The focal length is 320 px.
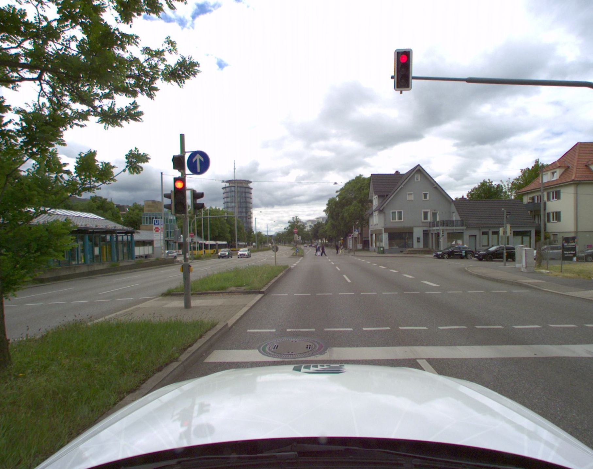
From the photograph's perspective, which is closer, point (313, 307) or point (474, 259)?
point (313, 307)

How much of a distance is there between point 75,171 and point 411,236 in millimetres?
44452

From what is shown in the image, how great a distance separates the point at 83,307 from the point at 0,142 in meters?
6.93

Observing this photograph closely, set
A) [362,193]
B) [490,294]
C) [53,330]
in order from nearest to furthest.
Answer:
[53,330]
[490,294]
[362,193]

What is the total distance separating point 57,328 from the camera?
543 centimetres

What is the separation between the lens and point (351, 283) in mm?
12171

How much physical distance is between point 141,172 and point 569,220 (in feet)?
166

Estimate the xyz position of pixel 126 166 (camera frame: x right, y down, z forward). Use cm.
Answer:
(-198, -78, 385)

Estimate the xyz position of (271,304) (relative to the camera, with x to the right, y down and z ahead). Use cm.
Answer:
(-64, 183, 841)

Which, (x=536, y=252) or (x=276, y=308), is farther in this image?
(x=536, y=252)

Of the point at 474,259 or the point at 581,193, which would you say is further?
the point at 581,193

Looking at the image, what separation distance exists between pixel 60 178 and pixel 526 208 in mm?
48961

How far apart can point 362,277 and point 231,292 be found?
6.81 m

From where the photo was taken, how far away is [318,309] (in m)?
7.56

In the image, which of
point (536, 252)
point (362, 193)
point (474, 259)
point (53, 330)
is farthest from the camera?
point (362, 193)

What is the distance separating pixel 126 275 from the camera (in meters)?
22.1

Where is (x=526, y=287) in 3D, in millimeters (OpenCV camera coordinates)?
(7952, 1804, 10399)

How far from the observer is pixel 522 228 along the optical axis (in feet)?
125

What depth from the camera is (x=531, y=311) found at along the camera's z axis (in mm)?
6618

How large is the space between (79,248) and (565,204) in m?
51.7

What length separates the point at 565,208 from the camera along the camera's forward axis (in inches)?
1541

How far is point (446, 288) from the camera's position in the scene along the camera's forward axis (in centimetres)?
1056

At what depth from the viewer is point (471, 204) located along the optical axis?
41.1 metres
